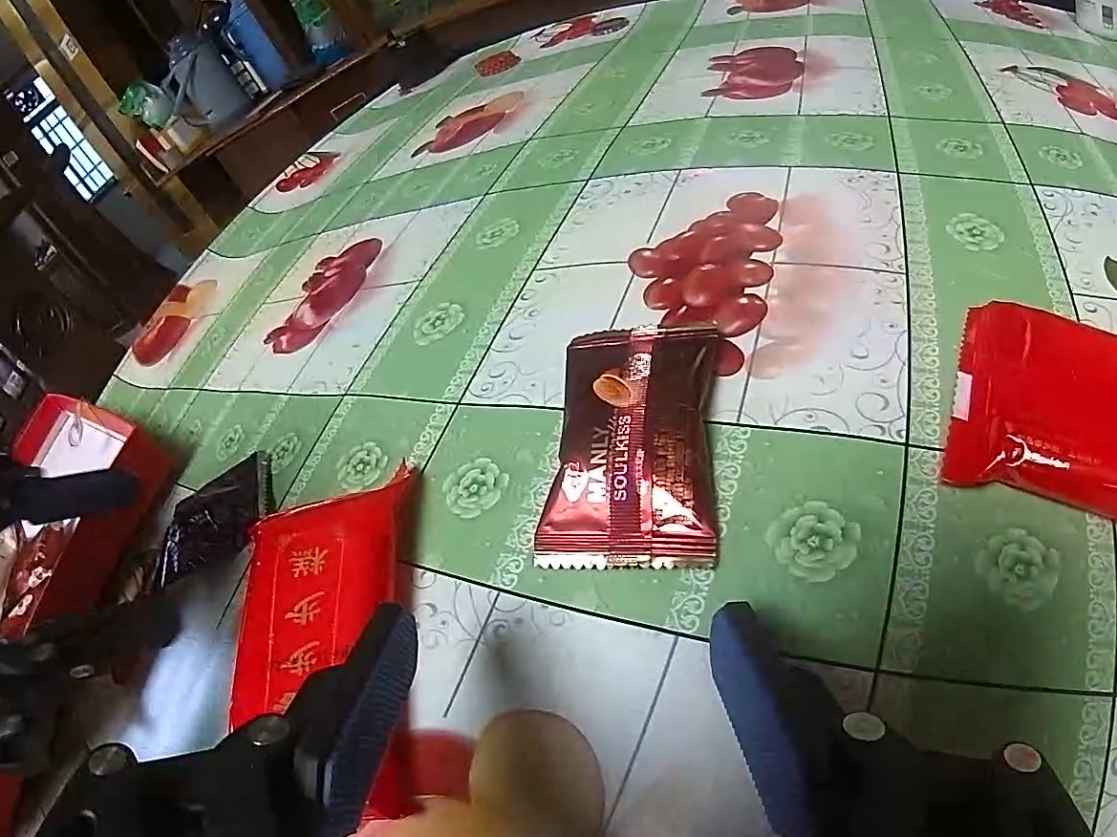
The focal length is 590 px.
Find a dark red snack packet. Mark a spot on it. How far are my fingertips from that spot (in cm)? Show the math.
Where the fingertips would meet: pixel (563, 622), depth ≈ 12.9 cm
Dark red snack packet: pixel (628, 453), depth ≈ 14.9 cm
Ahead = object depth - fingertip depth = 14.9 - 12.9 = 2.0 cm
Right of the fingertips ≈ 1.6 cm
Down from the fingertips ≈ -3.8 cm
Total distance = √(ahead² + right² + down²) = √(2.0² + 1.6² + (-3.8)²) = 4.6 cm
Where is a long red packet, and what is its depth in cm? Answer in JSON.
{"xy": [315, 596], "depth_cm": 15.2}
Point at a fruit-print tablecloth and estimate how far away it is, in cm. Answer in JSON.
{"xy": [831, 118], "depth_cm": 22.5}
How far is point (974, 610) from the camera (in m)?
0.103
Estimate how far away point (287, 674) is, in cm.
14.1
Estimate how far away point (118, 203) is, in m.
2.962
